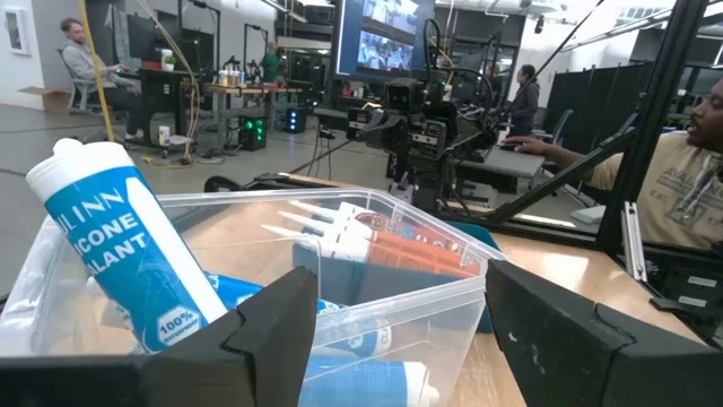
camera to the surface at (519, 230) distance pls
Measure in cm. About 76.7 cm
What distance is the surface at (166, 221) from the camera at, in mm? About 196 mm
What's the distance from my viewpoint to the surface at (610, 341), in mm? About 60 mm
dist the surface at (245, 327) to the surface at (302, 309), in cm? About 2.1 cm
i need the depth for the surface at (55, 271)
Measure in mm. About 186 mm
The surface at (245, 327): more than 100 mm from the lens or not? No
